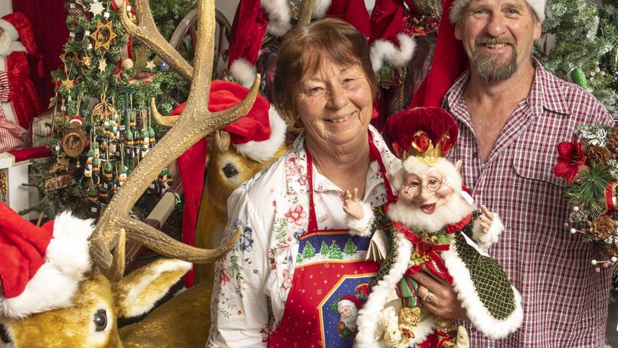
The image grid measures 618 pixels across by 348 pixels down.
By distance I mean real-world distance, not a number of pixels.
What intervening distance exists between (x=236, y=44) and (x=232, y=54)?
0.05 meters

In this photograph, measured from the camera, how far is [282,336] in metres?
1.47

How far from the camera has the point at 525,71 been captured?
5.89 feet

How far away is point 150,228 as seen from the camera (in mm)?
1593

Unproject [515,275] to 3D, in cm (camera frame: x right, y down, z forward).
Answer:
(47, 23, 172)

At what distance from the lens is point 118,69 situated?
4012mm

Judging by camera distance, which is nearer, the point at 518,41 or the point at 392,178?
the point at 392,178

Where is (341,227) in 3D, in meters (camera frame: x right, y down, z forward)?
(0.06, 0.11, 1.48)

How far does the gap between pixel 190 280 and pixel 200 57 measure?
105cm

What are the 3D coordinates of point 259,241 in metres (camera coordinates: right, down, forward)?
(-0.10, 0.13, 1.45)

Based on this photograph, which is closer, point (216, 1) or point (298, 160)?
point (298, 160)

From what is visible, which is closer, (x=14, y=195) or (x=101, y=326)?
(x=101, y=326)

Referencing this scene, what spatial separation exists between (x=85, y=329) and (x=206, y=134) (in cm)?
51

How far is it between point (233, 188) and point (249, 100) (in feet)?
2.42

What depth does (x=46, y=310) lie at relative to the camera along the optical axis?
144 cm

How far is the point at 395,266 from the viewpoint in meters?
1.40

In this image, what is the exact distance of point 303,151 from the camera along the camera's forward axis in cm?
155

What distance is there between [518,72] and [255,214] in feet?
2.47

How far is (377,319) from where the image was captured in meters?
1.39

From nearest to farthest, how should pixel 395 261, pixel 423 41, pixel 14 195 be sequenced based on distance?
pixel 395 261 < pixel 423 41 < pixel 14 195

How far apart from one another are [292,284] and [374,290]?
16 cm

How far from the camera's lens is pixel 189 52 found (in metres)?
4.58

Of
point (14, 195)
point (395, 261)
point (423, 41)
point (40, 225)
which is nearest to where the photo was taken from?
point (395, 261)
